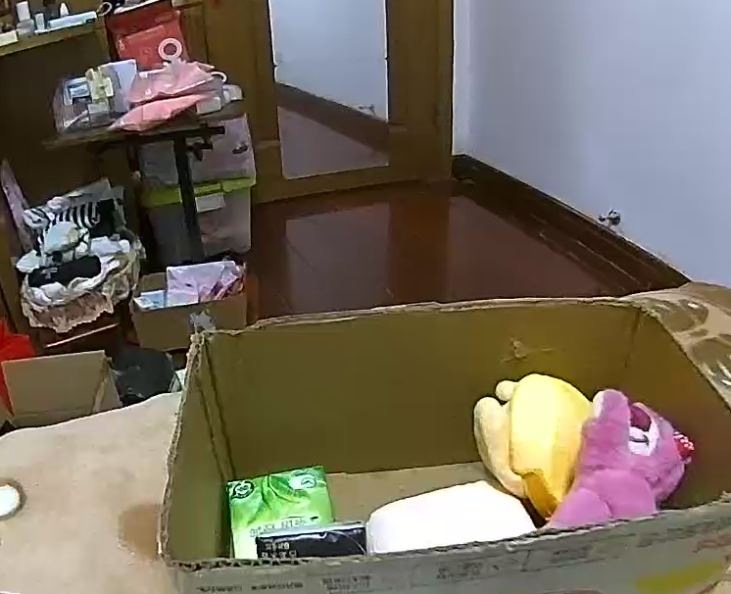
Would the yellow plush at (536, 427) be farther from the viewpoint than the open cardboard box at (453, 584)?
yes
Is the green tissue pack at (281, 506) less than 440 mm from the camera?
yes
Estimate how far from the lens the pink plush bear at (619, 467) is.
about 242 mm
how far apart the white soft block at (448, 516) and the pink plush bear at (619, 467)
about 81 mm
In this photo, does the surface at (127, 503) lie less than 200 mm from the point the shot was taken from?
no
What is the Euclidean distance between the yellow plush at (536, 427) and the surface at (93, 44)?
about 1369 mm
How far does the white soft block at (448, 516) lie from the point of view of this shot?
about 257 mm
What's the z-distance of the surface at (93, 44) from the camera?
about 1242 mm
